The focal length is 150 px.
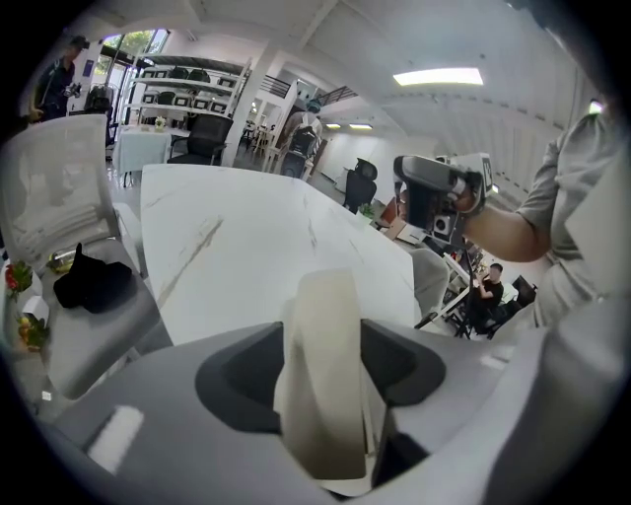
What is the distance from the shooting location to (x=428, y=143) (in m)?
2.594

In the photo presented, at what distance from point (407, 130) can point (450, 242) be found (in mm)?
4490

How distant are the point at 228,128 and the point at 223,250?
211.1 centimetres

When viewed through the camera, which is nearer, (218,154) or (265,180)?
(265,180)

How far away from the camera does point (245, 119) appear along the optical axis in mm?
2065

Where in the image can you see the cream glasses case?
(318, 324)

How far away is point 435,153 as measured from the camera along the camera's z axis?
250.0cm

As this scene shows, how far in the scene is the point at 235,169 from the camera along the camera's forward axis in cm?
46.3

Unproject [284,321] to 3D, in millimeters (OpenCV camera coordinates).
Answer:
(-39, 79, 150)

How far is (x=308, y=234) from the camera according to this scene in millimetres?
329

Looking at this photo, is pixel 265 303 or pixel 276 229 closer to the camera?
pixel 265 303

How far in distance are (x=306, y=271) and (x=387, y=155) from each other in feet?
15.365

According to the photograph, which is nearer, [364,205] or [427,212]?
[427,212]

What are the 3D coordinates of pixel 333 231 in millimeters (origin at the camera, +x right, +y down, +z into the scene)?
(39, -49, 411)

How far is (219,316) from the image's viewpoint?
0.119 metres

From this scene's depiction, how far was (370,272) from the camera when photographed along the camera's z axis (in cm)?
32.0

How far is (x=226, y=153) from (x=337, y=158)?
13.523 feet

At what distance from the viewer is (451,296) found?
69.61 inches
